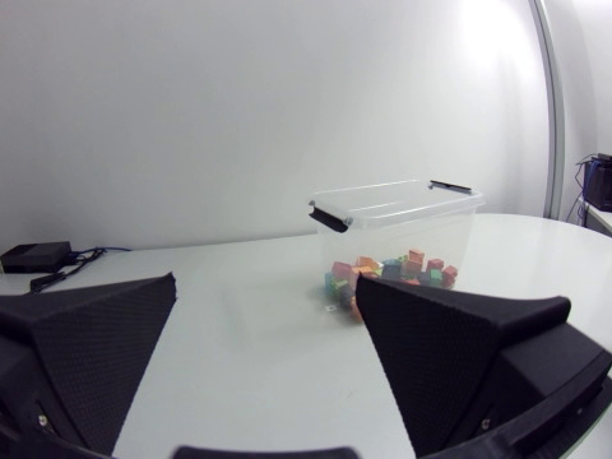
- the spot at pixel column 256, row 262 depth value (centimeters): 66.3
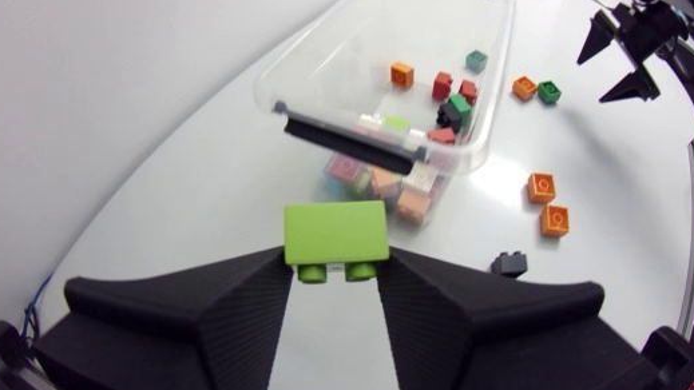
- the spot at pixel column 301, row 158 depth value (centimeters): 40.9
